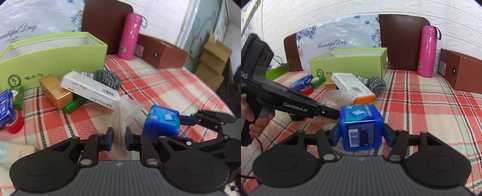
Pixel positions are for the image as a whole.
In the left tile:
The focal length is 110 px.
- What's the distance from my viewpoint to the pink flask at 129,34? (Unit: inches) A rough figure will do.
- 15 inches
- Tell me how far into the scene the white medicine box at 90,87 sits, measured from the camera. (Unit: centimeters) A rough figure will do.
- 18 centimeters
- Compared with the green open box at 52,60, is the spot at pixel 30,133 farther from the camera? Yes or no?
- no
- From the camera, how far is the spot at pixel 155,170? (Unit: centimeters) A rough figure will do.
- 5 centimeters
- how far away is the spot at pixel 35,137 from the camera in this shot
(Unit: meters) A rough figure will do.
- 0.14 meters
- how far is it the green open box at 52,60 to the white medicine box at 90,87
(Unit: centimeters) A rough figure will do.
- 11 centimeters
